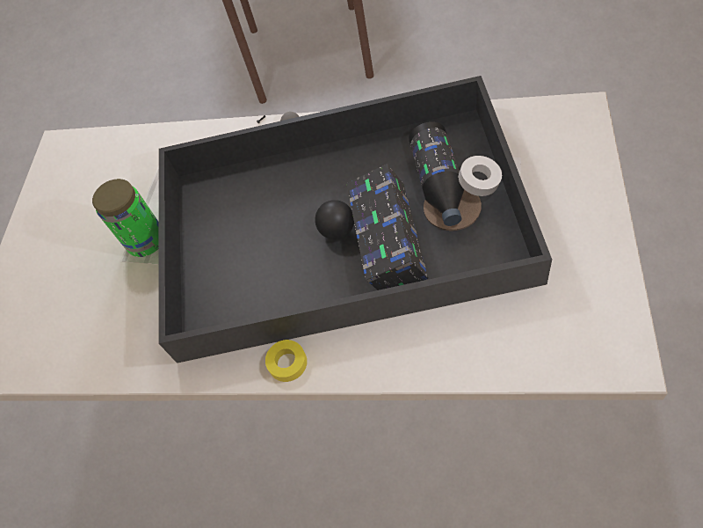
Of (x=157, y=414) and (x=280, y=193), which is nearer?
(x=280, y=193)

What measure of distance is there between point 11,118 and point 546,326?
7.259 ft

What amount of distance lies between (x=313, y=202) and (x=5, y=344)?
22.83 inches

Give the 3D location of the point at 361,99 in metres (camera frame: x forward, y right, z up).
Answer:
(2.233, 0.034, 0.555)

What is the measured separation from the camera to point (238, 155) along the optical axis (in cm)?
124.6

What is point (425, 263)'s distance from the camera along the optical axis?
1.086 metres

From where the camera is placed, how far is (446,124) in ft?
4.055

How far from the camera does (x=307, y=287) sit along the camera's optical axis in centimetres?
109.6

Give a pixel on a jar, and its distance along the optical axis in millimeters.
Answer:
[127,216], 1086 millimeters

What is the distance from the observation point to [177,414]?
5.684ft

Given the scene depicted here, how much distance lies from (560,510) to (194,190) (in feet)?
3.444

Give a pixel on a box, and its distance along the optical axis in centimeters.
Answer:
(386, 230), 103.5 centimeters

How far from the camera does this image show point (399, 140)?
123.3 cm

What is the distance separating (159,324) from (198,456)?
76.3 centimetres

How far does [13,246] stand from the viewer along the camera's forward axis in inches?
48.94

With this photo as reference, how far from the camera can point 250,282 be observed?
3.664 feet

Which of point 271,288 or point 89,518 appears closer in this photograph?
point 271,288

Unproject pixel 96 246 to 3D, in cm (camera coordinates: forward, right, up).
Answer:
(121.3, -46.8, 3.1)

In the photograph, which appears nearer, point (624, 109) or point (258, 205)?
point (258, 205)
